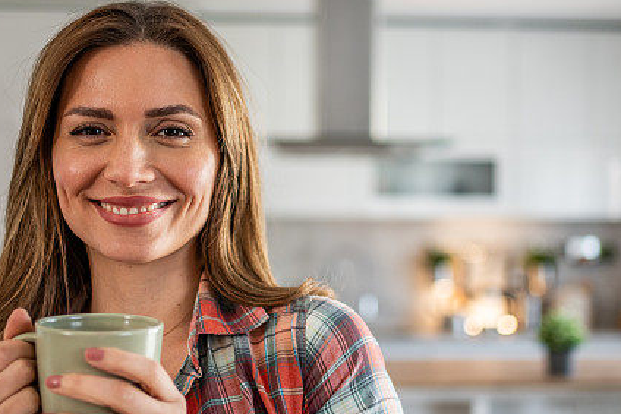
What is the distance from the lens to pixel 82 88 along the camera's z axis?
0.93 m

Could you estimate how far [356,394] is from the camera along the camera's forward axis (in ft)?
2.83

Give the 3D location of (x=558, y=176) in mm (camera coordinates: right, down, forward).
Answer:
(1406, -174, 5030)

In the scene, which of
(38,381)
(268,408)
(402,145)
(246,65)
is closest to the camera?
(38,381)

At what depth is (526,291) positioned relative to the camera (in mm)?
5253

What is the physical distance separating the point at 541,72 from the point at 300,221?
1633mm

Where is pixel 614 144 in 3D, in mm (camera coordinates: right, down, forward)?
(1731, -359, 5046)

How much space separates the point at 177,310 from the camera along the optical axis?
985 millimetres

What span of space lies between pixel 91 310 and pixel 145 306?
9 centimetres

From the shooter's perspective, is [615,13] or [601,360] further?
[615,13]

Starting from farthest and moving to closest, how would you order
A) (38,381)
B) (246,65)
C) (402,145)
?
(246,65), (402,145), (38,381)

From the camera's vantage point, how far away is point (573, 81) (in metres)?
5.06

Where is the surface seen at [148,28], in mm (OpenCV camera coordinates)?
(-166, -183, 945)

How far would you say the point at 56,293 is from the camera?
1.04 m

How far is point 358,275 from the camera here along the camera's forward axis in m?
5.35

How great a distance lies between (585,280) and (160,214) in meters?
4.84

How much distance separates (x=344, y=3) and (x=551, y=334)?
164 centimetres

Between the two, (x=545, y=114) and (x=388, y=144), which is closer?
(x=388, y=144)

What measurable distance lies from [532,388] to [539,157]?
6.67ft

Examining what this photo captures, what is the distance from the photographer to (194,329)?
93 centimetres

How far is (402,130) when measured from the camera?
500cm

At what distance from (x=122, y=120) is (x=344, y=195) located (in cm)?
409

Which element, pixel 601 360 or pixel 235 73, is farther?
pixel 601 360
